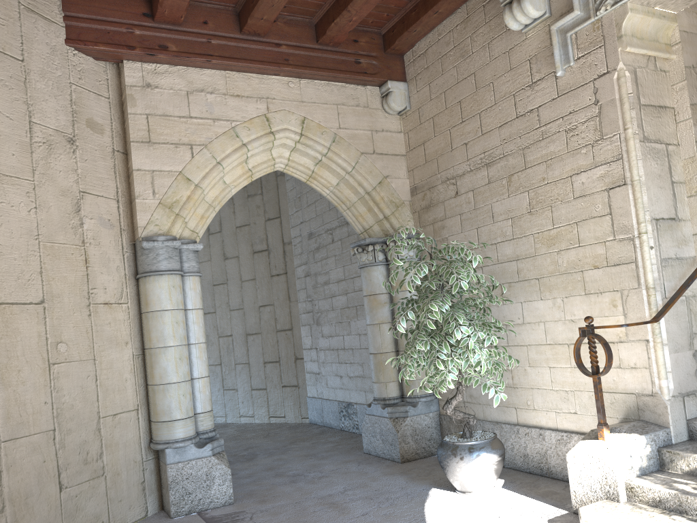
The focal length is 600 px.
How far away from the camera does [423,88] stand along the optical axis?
4.61 meters

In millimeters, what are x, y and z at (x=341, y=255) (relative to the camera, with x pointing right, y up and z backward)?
(-71, 344, -6002)

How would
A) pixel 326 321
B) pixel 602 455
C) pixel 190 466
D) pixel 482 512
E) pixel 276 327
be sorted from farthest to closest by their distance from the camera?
pixel 276 327
pixel 326 321
pixel 190 466
pixel 482 512
pixel 602 455

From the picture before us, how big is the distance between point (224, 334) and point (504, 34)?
5.16 metres

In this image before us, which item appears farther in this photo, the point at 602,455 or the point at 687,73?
the point at 687,73

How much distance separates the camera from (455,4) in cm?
410

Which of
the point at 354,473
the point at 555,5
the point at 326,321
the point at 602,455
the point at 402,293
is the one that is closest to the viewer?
the point at 602,455

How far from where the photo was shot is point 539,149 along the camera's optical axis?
3628 millimetres

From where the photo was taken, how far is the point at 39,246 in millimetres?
3291

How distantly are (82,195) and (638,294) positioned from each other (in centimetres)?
319

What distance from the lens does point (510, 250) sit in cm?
390

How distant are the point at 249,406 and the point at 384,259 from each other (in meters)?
3.53

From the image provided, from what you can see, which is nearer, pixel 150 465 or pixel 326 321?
pixel 150 465

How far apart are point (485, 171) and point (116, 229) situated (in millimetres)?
2452

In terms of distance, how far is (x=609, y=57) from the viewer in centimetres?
316

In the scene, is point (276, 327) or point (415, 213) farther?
point (276, 327)

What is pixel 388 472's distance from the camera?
169 inches

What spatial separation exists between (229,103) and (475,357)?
8.05 feet

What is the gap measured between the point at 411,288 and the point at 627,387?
1.26m

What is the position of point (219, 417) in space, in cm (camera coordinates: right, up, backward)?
(-167, -165, -779)

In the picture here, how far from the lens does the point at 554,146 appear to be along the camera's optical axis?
11.6 feet

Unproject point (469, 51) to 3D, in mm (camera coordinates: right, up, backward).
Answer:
(830, 1626, -4118)

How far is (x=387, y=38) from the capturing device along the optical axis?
467 centimetres
